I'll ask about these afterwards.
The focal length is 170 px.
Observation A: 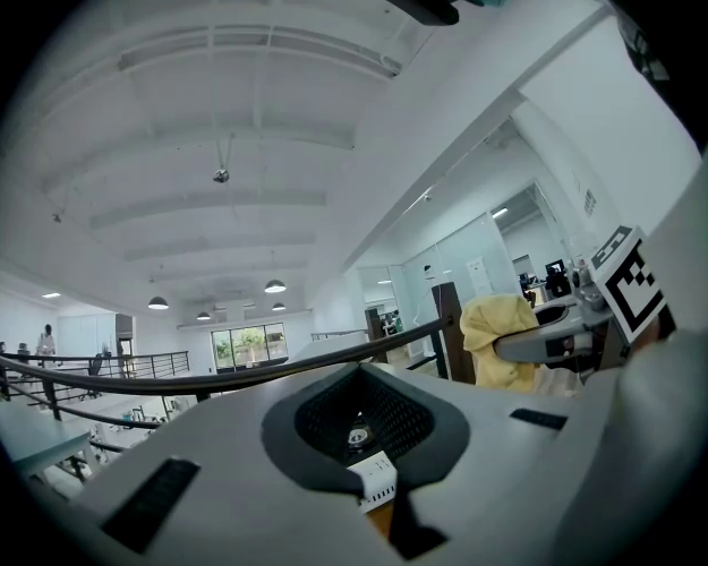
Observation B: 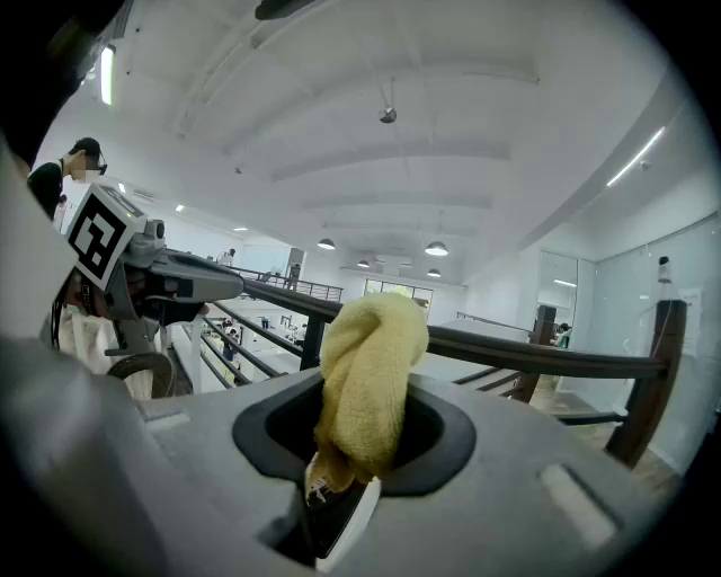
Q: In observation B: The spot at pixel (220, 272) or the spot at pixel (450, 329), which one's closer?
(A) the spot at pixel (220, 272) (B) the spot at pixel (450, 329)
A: (A)
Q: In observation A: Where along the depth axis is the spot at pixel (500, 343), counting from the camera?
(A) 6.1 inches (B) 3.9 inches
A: (A)
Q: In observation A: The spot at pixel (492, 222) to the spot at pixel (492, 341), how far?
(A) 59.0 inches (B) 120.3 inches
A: (B)
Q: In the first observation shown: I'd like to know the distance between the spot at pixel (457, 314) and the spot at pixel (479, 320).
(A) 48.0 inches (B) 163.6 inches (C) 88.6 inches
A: (A)
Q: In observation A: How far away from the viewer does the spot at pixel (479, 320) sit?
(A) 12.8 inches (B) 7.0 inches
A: (B)
